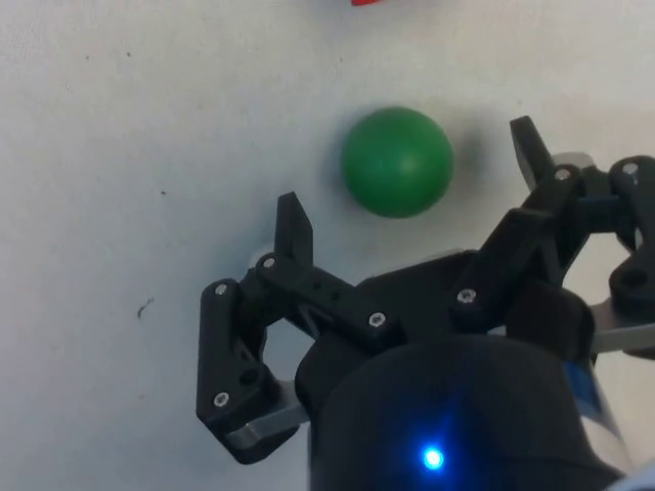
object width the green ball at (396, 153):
4.3 centimetres
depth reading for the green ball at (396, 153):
23.1 centimetres
